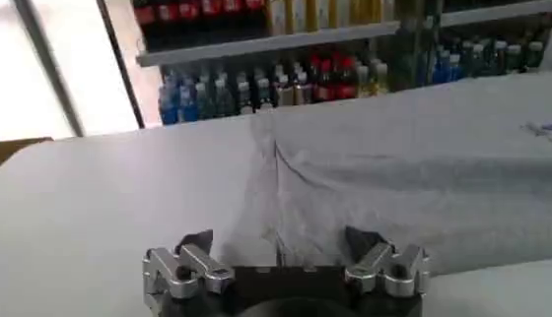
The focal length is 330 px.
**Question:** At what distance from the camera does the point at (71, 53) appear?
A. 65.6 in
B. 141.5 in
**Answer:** A

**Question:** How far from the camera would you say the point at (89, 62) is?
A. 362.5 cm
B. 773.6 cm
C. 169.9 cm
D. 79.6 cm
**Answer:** C

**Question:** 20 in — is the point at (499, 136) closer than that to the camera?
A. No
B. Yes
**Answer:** B

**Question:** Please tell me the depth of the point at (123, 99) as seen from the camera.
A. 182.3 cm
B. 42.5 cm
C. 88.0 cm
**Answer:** A

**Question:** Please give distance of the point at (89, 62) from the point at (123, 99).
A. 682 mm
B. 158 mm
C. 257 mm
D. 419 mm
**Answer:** C

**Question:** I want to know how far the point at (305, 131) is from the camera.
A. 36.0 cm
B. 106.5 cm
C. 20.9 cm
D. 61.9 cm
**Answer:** A

